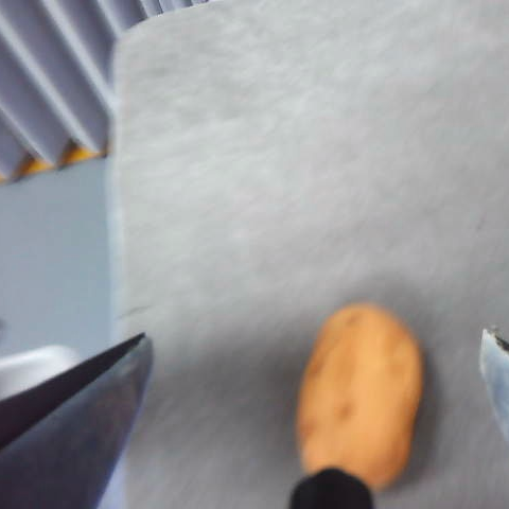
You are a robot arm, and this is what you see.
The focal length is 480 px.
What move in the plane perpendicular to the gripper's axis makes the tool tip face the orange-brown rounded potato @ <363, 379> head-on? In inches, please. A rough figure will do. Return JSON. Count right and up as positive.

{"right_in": 1, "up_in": -3}

